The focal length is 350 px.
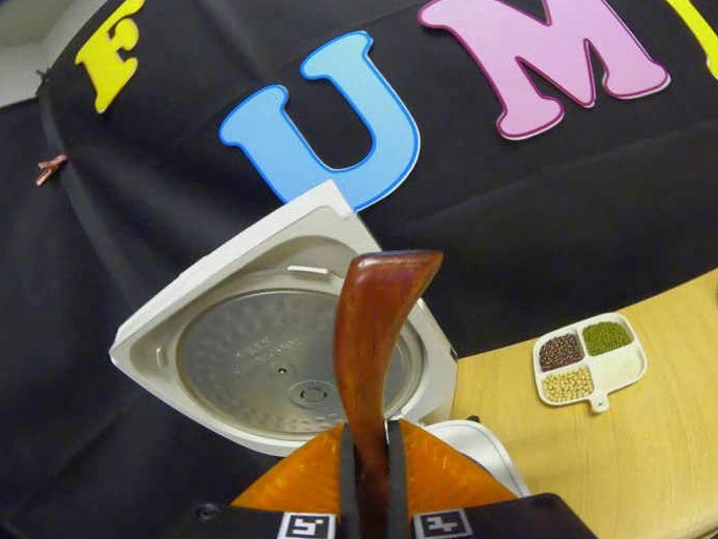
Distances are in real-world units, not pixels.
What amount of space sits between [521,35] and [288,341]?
561mm

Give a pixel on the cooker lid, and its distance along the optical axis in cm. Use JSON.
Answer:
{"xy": [261, 358], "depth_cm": 23.3}

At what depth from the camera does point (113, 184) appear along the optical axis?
57.6 centimetres

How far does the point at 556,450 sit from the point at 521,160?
465 mm

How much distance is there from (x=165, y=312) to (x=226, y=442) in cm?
84.6

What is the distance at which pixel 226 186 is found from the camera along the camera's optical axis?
57.0cm

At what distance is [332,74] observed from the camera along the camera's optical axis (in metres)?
0.458

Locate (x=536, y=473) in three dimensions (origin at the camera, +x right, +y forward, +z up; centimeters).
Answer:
(20.6, 28.1, -27.0)

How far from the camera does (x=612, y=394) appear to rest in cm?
30.8

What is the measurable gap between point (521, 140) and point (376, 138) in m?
0.228

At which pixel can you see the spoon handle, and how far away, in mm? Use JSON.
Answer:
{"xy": [372, 336], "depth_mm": 99}

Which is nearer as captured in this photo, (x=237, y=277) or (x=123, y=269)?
(x=237, y=277)

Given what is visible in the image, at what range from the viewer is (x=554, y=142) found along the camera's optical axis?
0.418m

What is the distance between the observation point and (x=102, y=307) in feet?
2.246

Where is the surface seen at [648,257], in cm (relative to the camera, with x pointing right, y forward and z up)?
(52.7, 44.3, 2.5)

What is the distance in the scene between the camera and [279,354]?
9.15 inches

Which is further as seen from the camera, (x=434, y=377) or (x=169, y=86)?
(x=169, y=86)

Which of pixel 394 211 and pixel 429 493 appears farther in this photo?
pixel 394 211

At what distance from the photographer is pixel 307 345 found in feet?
0.753
